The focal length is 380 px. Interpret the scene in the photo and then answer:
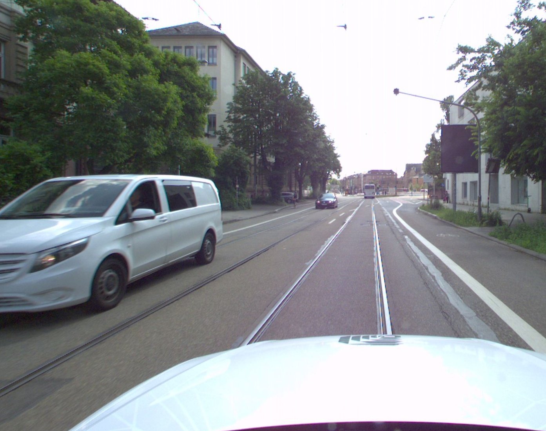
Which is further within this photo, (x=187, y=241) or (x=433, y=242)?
(x=433, y=242)

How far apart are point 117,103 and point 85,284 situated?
36.2ft

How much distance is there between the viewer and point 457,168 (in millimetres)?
22297

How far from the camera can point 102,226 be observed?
20.2 ft

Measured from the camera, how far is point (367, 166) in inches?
2952

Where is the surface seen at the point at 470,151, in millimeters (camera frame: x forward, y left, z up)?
(21924, -12545, 3990)

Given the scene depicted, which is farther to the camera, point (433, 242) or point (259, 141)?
point (259, 141)

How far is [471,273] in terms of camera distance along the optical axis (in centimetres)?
655

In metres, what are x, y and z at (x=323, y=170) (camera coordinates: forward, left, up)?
(72.26, -10.05, 8.56)

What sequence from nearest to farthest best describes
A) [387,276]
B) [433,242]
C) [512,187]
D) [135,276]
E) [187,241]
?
[135,276] < [387,276] < [187,241] < [433,242] < [512,187]

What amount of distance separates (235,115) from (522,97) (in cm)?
3525

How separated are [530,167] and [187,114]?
1697 cm

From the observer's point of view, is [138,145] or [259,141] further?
[259,141]

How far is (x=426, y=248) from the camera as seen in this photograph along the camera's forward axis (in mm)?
9771

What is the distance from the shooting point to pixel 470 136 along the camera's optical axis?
71.6 feet

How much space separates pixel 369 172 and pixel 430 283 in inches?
2821

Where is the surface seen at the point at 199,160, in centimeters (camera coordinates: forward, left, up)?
(2032, 342, 278)

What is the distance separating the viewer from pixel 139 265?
6.44 metres

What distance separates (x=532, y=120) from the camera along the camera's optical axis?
12.2 m

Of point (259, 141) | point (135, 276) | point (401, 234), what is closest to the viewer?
point (135, 276)

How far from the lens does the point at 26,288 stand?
598 cm

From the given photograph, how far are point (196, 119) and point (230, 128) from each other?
2534 cm

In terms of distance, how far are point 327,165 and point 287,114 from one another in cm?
3109
